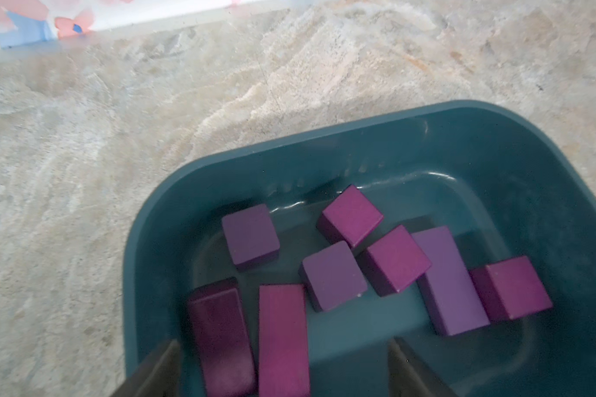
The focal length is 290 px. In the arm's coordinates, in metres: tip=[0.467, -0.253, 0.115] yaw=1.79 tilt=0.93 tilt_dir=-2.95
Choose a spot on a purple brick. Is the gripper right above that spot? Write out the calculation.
Purple brick: at (447, 288)
Where the gripper would land: (280, 344)
Offset right in the picture ≈ 0.104 m
Offset up in the picture ≈ 0.028 m
Picture right, in the arm's axes = (cos(yaw), sin(yaw)) = (cos(1.79), sin(1.79)) = (-0.217, 0.976)
Picture up, in the arm's axes = (-sin(yaw), cos(yaw)) = (-0.976, -0.217)
Move = offset right × picture right + offset up × picture up = 0.104 × (-0.217, 0.976) + 0.028 × (-0.976, -0.217) = (-0.050, 0.095) m
Goal = tip + move = (0.467, -0.253) + (-0.050, 0.095) = (0.417, -0.158) m
Length of the move = √((-0.050)² + 0.095²) = 0.107 m
Lined up (within 0.02 m)? 0.107 ≥ 0.02, so no
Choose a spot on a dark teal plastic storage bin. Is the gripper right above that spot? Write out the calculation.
Dark teal plastic storage bin: at (574, 371)
Where the gripper would land: (280, 344)
Offset right in the picture ≈ 0.156 m
Offset up in the picture ≈ -0.012 m
Picture right, in the arm's axes = (cos(yaw), sin(yaw)) = (cos(1.79), sin(1.79)) = (-0.217, 0.976)
Picture up, in the arm's axes = (-sin(yaw), cos(yaw)) = (-0.976, -0.217)
Move = offset right × picture right + offset up × picture up = 0.156 × (-0.217, 0.976) + (-0.012) × (-0.976, -0.217) = (-0.022, 0.155) m
Goal = tip + move = (0.467, -0.253) + (-0.022, 0.155) = (0.445, -0.098) m
Length of the move = √((-0.022)² + 0.155²) = 0.157 m
Lined up (within 0.02 m)? 0.157 ≥ 0.02, so no
